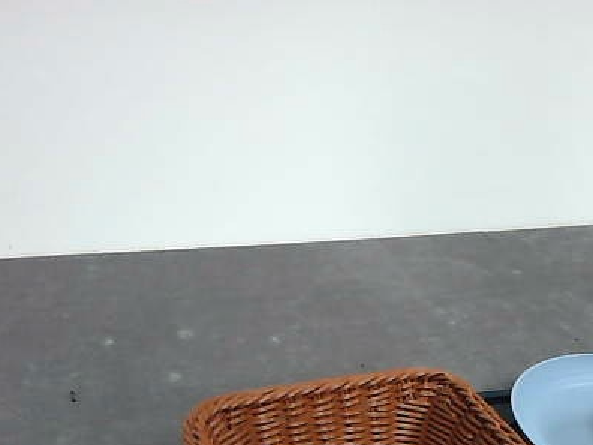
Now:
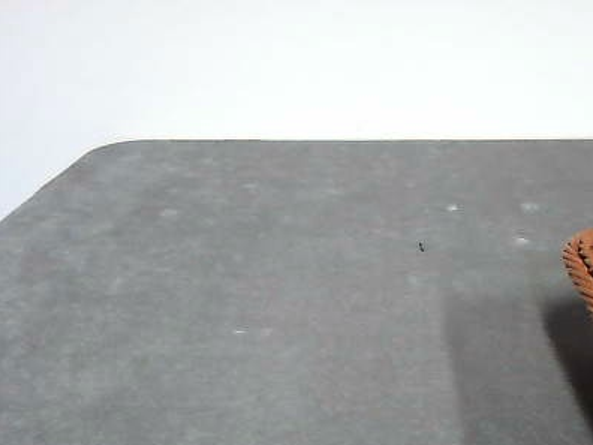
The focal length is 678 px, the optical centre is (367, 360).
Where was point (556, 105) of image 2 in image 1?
[210, 218]
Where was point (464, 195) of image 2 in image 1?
[122, 324]
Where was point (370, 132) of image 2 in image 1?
[24, 249]
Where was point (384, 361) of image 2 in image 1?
out of view
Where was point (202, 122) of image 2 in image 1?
out of view
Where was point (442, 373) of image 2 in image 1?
out of view
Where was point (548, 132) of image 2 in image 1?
[208, 241]
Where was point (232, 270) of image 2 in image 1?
out of view
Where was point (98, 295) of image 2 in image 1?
out of view
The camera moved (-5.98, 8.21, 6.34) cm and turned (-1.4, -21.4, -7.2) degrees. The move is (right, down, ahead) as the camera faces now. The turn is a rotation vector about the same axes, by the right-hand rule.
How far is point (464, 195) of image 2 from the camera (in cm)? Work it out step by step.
Same point in image 1: (122, 324)
Lens distortion: small
Without the rotation = (122, 324) rotated by (1.4, 21.4, 7.2) degrees = (391, 297)
Disparity in y = 297 − 195 = 102 px
Pixels from centre = 297 − 360 = -63 px
Depth = (focal length × move down − pixels from centre × move ahead) ÷ disparity = (678 × 8.21 − (-63) × 6.34) ÷ 102 = (5566.38 − (-399.42)) ÷ 102 = 5965.8 ÷ 102 = 58.5 cm
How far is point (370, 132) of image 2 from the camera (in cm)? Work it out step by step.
Same point in image 1: (24, 249)
Lens distortion: small
Without the rotation = (24, 249) rotated by (1.4, 21.4, 7.2) degrees = (316, 221)
Disparity in y = 221 − 132 = 89 px
Pixels from centre = 221 − 360 = -139 px
Depth = (focal length × move down − pixels from centre × move ahead) ÷ disparity = (678 × 8.21 − (-139) × 6.34) ÷ 89 = (5566.38 − (-881.26)) ÷ 89 = 6447.64 ÷ 89 = 72.4 cm
